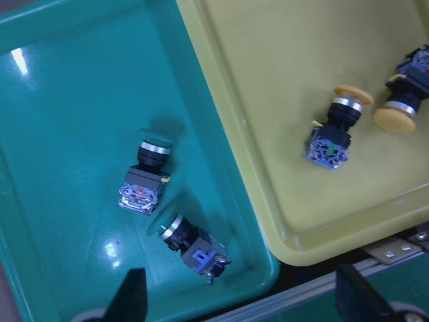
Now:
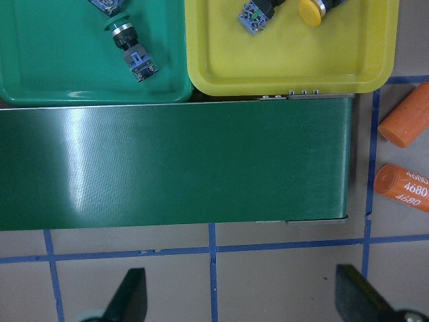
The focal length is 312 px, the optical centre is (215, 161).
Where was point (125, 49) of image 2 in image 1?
[184, 250]
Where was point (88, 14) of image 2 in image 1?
[122, 212]
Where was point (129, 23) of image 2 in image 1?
[178, 217]
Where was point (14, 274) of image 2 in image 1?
out of view
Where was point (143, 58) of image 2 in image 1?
[208, 253]
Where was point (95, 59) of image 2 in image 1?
[144, 262]
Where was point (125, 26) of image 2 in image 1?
[175, 224]
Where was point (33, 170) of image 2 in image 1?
out of view
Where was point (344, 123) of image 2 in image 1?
out of view
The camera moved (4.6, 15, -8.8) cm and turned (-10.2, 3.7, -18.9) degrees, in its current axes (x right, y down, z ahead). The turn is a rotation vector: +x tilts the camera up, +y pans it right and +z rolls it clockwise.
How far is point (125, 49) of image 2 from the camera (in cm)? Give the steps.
Same point in image 1: (184, 250)
Lens distortion: small
Without the rotation = (184, 250) rotated by (10.2, -3.7, 18.9) degrees = (147, 176)
Shift in y = 176 − 49 = 127 px
Pixels from centre = 176 − 161 = 15 px
Depth = (focal length × move down − pixels from centre × move ahead) / shift = (312 × 15 − 15 × (-8.8)) / 127 = (4680 − (-132)) / 127 = 4812 / 127 = 37.9 cm
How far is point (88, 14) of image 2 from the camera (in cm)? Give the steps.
Same point in image 1: (122, 212)
Lens distortion: small
Without the rotation = (122, 212) rotated by (10.2, -3.7, 18.9) degrees = (98, 121)
Shift in y = 121 − 14 = 107 px
Pixels from centre = 121 − 161 = -40 px
Depth = (focal length × move down − pixels from centre × move ahead) / shift = (312 × 15 − (-40) × (-8.8)) / 107 = (4680 − 352) / 107 = 4328 / 107 = 40.4 cm
